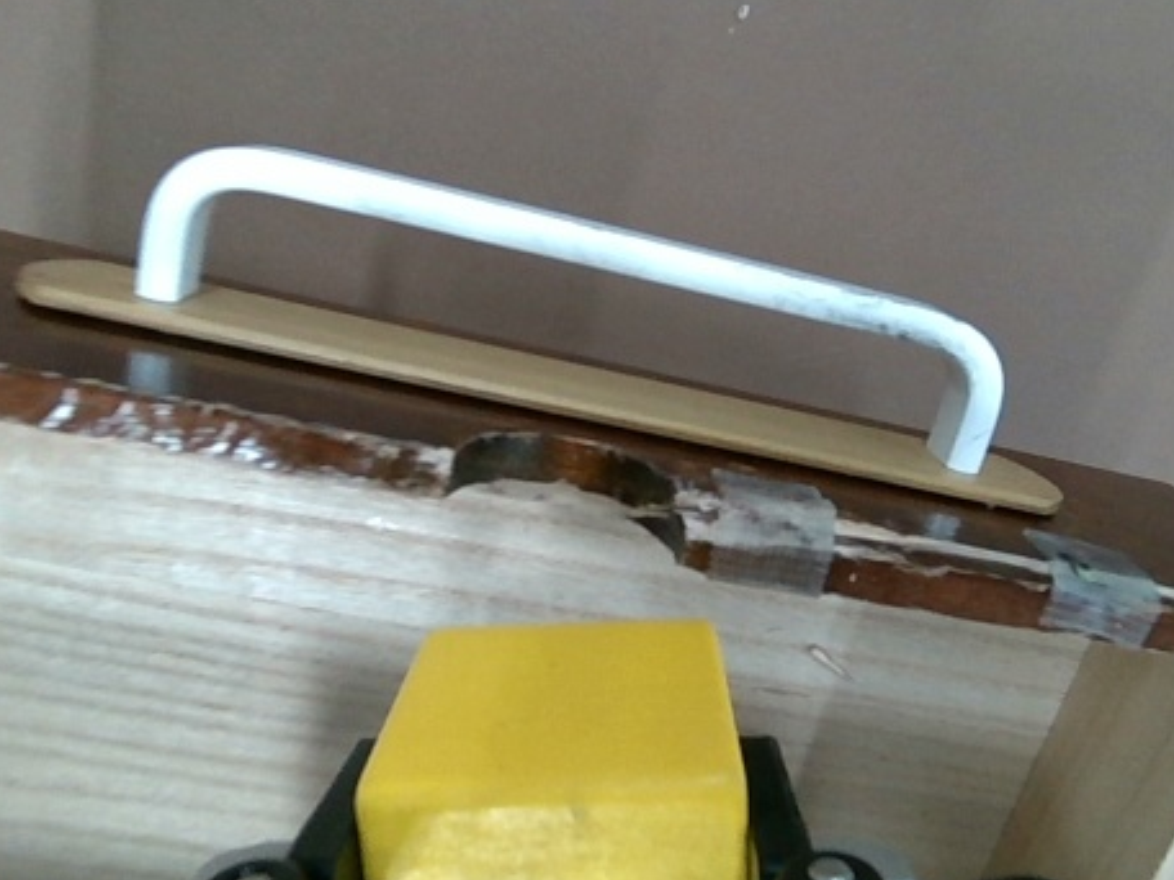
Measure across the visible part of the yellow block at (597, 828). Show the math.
Real size ≈ 4.8 cm
Endpoints: (362, 836), (745, 824)
Size in the image = √((745 - 362)² + (836 - 824)²) = 383 px
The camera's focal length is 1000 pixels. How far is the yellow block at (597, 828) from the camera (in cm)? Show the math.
Depth = focal length × real size / size in the image = 1000 × 4.8 / 383 = 12.5 cm
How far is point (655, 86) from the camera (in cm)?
31.3
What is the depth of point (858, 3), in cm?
30.9
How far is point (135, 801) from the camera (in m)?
0.246
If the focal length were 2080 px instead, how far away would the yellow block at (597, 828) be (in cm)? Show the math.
Depth = focal length × real size / size in the image = 2080 × 4.8 / 383 = 26.1 cm
